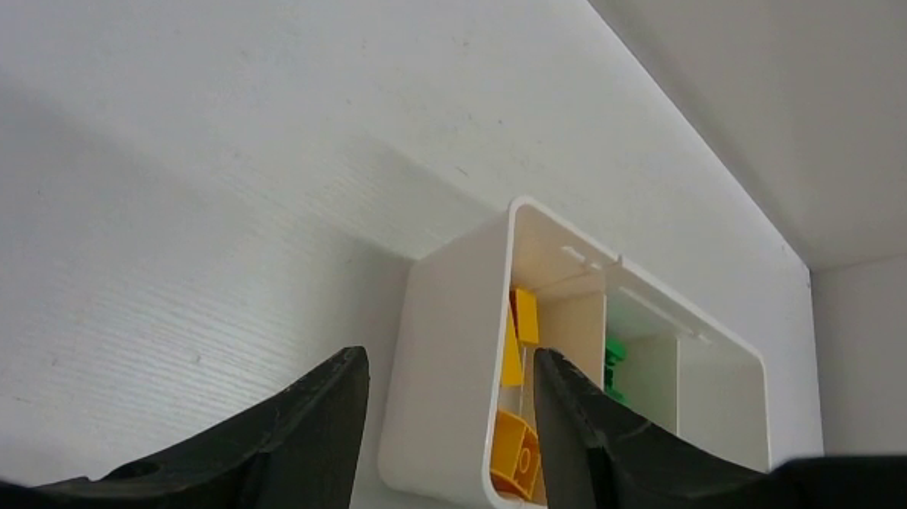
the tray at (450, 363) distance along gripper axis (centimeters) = 7
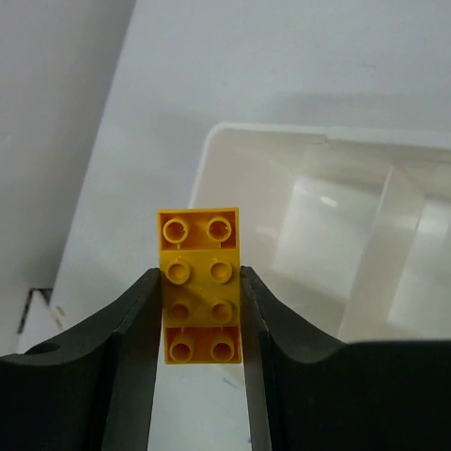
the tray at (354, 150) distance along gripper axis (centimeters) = 6
